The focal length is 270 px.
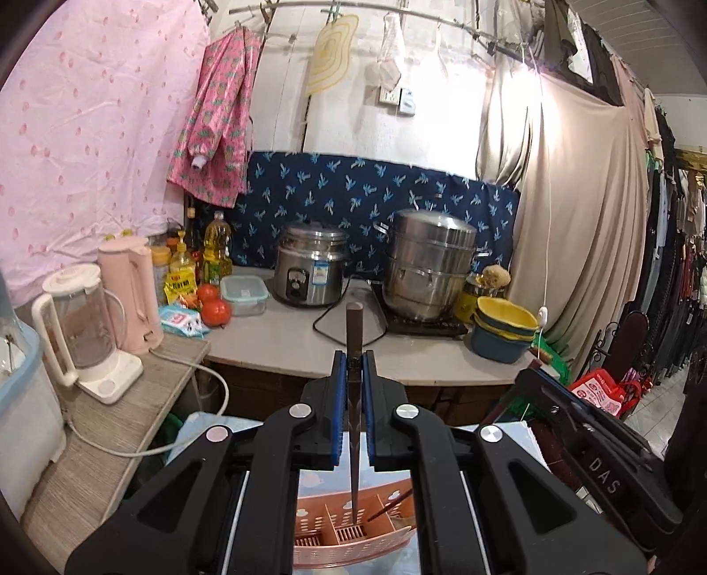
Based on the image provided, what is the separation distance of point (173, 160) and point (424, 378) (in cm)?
102.6

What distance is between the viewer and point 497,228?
3.367ft

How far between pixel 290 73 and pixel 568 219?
138.0 centimetres

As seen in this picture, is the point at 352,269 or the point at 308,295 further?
the point at 352,269

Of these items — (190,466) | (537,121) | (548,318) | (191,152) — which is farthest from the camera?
(548,318)

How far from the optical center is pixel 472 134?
1.060 metres

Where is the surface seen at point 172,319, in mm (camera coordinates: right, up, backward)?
(-479, -85, -598)

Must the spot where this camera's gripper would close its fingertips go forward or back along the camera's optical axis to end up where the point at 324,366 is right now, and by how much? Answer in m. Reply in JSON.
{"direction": "forward", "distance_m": 0.500}

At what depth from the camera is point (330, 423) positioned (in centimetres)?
7.5

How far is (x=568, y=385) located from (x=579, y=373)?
0.224 meters

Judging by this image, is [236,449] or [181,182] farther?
[181,182]

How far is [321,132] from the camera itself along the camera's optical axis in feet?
3.399

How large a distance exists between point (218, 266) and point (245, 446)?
2.974ft

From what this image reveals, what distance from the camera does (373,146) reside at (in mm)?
1072

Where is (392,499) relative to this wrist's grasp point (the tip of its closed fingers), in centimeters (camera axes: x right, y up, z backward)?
(5.0, -24.1, -14.1)

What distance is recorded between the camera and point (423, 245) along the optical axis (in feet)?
2.443

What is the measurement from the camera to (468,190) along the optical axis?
1.034 meters

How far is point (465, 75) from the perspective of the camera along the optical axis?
943 millimetres

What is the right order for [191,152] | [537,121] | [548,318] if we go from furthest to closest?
[548,318]
[537,121]
[191,152]

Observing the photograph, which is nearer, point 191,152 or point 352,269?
point 191,152

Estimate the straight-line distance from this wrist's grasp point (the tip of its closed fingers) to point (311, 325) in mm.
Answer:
687

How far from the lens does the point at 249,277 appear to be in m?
0.883

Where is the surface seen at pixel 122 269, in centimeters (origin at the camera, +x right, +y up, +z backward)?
(-45.5, 3.4, -39.0)

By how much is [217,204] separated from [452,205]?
0.955 metres

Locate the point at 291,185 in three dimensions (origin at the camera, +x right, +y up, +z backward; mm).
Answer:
(-249, 403, -1010)

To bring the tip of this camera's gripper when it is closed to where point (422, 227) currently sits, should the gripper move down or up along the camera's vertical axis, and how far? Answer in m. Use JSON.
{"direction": "up", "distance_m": 0.201}

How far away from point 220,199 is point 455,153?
3.416 feet
